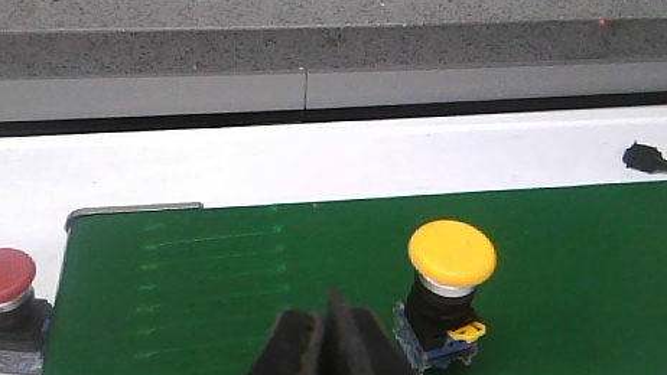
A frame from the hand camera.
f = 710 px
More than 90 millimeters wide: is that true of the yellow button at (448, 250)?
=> No
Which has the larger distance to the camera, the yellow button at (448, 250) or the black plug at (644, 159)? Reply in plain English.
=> Measured from the camera, the farther of the yellow button at (448, 250) and the black plug at (644, 159) is the black plug.
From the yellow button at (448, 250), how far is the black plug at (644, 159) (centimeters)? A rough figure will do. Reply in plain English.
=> The Euclidean distance from the yellow button at (448, 250) to the black plug at (644, 159) measures 34 centimeters.
